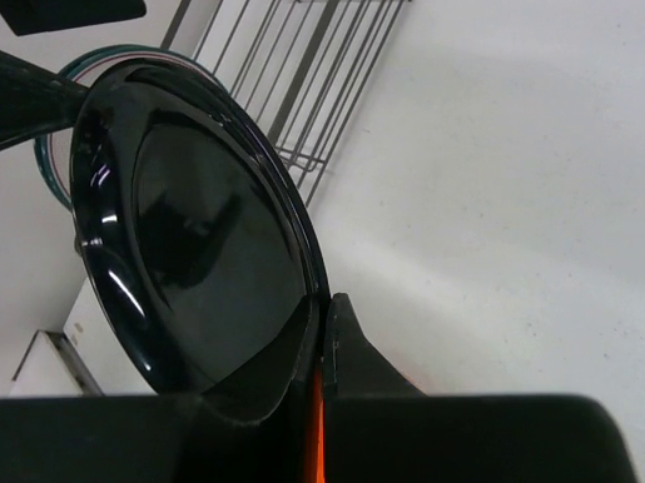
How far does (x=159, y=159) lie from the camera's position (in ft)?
0.60

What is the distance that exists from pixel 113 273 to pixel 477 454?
0.21 metres

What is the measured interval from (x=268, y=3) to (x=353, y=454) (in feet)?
2.32

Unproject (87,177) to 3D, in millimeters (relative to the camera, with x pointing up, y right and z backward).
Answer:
(26, -94, -202)

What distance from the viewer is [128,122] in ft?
0.60

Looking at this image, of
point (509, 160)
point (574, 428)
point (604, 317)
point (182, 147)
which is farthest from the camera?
point (509, 160)

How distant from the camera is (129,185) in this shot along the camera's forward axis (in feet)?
0.65

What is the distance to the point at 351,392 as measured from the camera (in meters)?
0.08

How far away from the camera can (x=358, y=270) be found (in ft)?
1.44

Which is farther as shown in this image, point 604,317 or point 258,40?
point 258,40

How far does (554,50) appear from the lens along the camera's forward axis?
0.38 meters

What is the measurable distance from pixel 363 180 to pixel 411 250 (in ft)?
0.30

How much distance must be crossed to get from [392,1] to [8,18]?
0.36 metres

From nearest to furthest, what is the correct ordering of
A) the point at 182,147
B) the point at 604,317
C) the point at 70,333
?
1. the point at 182,147
2. the point at 604,317
3. the point at 70,333

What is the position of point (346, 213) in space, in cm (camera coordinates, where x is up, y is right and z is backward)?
(2.7, 2.3, -46.8)

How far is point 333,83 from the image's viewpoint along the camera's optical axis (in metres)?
0.53

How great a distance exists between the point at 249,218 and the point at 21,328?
2.516ft

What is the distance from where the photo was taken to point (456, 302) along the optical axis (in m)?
0.37

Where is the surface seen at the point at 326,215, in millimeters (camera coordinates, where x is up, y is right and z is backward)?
(25, 4, -483)

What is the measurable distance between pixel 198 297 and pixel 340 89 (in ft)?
1.22

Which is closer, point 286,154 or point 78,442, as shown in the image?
point 78,442

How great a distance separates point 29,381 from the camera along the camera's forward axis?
2.552 ft

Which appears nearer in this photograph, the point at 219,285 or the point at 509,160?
the point at 219,285
